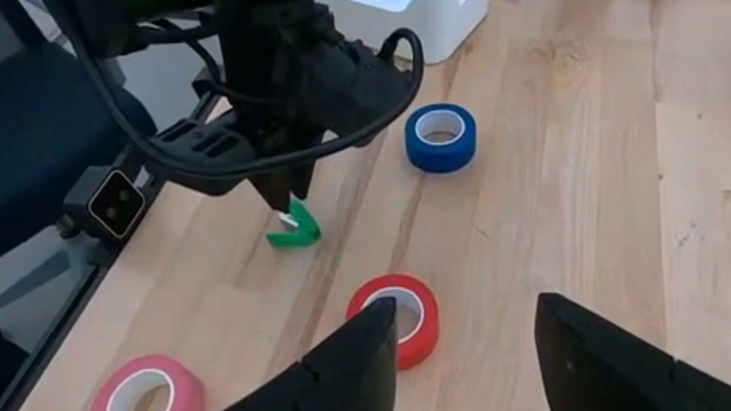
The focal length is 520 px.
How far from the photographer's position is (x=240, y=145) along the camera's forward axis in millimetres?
293

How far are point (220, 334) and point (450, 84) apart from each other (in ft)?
1.020

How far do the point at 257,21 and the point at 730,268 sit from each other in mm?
349

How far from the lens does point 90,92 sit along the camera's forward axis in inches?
43.72

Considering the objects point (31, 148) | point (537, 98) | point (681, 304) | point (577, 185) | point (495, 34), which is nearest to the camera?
point (681, 304)

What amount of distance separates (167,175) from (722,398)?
27.8cm

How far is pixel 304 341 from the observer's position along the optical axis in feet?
1.199

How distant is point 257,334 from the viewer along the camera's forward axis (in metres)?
0.374

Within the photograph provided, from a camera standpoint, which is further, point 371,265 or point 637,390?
point 371,265

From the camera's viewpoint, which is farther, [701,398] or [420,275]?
[420,275]

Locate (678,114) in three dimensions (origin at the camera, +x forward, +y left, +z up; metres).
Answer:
(0.439, -0.278, 0.081)

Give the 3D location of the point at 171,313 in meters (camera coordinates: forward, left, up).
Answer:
(0.399, 0.143, -0.081)

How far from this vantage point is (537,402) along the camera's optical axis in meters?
0.311

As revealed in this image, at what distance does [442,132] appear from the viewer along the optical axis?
0.454 meters

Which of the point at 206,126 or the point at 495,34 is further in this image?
the point at 495,34

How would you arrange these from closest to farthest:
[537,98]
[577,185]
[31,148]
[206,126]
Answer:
[206,126]
[577,185]
[537,98]
[31,148]

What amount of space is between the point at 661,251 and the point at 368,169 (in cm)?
24.2

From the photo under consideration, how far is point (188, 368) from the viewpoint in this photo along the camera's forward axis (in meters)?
0.368

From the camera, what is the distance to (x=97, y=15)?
22.9 centimetres

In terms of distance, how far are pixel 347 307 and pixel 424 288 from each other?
0.053 meters

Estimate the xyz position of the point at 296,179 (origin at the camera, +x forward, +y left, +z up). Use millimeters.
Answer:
(387, 49, 19)

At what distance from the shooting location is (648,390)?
6.1 cm

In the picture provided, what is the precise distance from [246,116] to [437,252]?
0.171m
